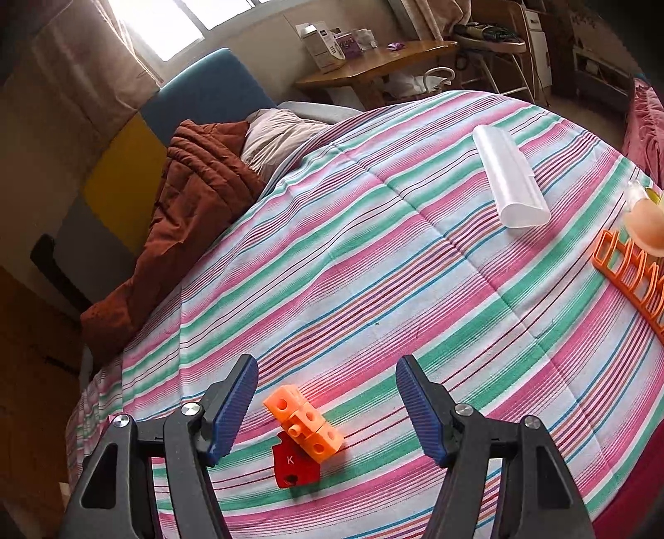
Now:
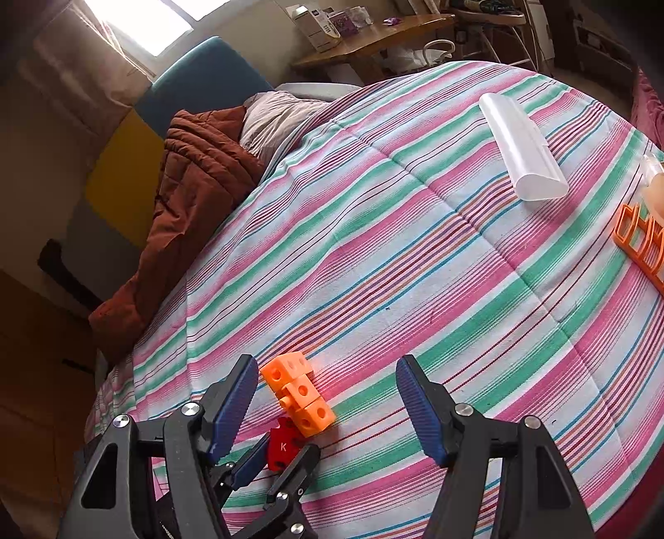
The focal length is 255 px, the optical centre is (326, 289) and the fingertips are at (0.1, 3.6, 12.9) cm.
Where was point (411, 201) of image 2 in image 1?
[403, 225]
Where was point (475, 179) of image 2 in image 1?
[464, 207]
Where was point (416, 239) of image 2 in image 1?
[406, 261]
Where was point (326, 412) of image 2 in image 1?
[318, 417]
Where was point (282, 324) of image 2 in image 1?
[276, 335]
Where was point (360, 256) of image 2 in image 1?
[353, 274]
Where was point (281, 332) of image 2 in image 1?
[275, 343]
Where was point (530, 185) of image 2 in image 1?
[514, 213]
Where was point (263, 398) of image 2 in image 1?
[258, 403]
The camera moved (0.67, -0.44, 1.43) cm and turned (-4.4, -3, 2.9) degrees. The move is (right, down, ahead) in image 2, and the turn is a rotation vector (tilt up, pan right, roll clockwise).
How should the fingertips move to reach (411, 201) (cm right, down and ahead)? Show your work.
Same point in image 1: (403, 225)
Lens distortion: small
With the camera's turn undone = (403, 225) rotated by (4.4, 3, -2.9) degrees = (416, 198)
Shift in x = 416 - 411 = 5 px, too small to triangulate
Depth ~ 20.7 cm
Right of the camera ~ 7.5 cm
Down from the camera ~ -7.8 cm
Offset = (right, down, depth) - fingertips = (7.5, -7.8, 20.7) - (0.1, 3.6, 12.9) = (7.4, -11.4, 7.8) cm
Is that point where the fingertips would close? no
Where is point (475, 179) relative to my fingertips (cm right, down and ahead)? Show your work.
Same point in image 1: (464, 207)
Lens distortion: too large to triangulate
Depth ~ 17.9 cm
Right of the camera ~ 13.0 cm
Down from the camera ~ -9.6 cm
Offset = (right, down, depth) - fingertips = (13.0, -9.6, 17.9) - (0.1, 3.6, 12.9) = (12.9, -13.2, 5.0) cm
Is that point where the fingertips would close? no
